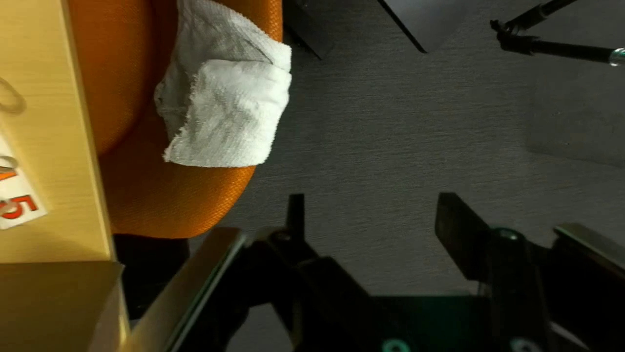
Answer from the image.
> Which one is deeper in the image, the surface at [421, 232] or the surface at [316, 124]?
The surface at [421, 232]
> please estimate depth for the surface at [599, 72]
Give it in m. A rough figure will do.
1.6 m
> For this photo, is the surface at [97, 132] or the surface at [486, 139] closer to the camera?
The surface at [97, 132]
